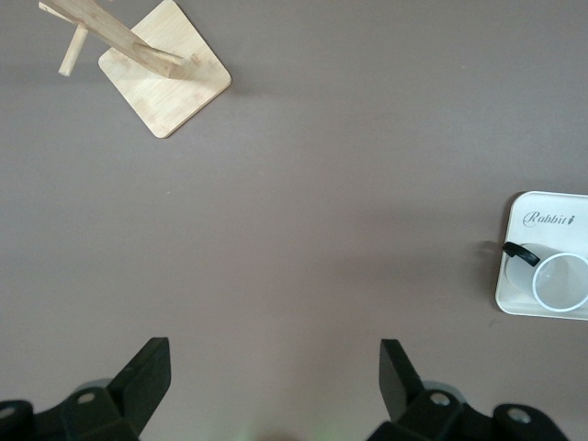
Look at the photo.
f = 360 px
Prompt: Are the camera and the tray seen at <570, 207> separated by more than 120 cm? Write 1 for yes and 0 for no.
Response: 0

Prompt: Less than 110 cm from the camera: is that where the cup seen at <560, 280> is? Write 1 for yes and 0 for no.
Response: 1

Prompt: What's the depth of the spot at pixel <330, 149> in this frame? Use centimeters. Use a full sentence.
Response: The range from the camera to the spot at pixel <330, 149> is 60.1 cm.

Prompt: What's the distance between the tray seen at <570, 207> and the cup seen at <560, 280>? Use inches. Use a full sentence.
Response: distance from the tray seen at <570, 207> to the cup seen at <560, 280> is roughly 5.0 in

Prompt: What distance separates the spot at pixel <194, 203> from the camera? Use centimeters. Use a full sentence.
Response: In this image, the depth of the spot at pixel <194, 203> is roughly 61.8 cm.

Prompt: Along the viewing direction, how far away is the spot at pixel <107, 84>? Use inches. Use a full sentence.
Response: From the viewpoint of this photo, the spot at pixel <107, 84> is 23.2 in away.

